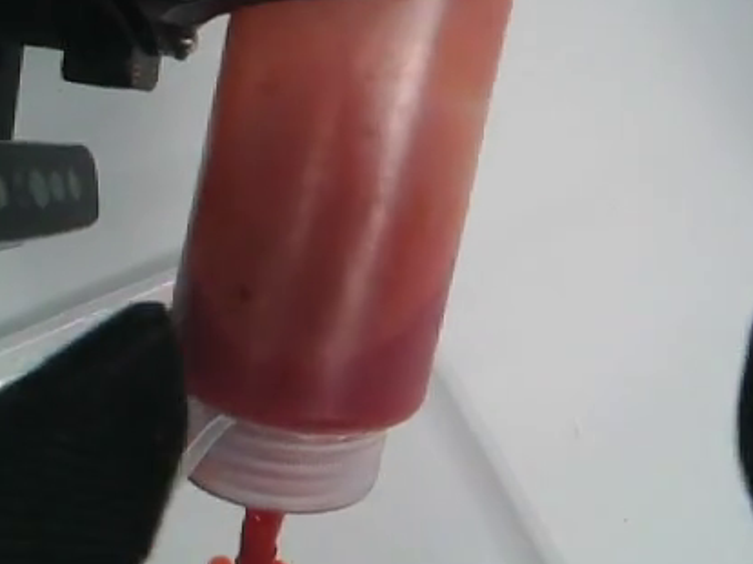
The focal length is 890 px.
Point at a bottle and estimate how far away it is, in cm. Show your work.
Location: (350, 97)
Edges: (211, 119), (472, 176)
Size in pixels = sqrt((472 - 211)**2 + (176 - 119)**2) = 267 px
True size ~ 6.3 cm
Depth = focal length * true size / size in pixels = 890 * 6.3 / 267 = 21.0 cm
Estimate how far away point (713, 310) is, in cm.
45.2
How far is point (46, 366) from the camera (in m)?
0.097
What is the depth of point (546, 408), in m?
0.409
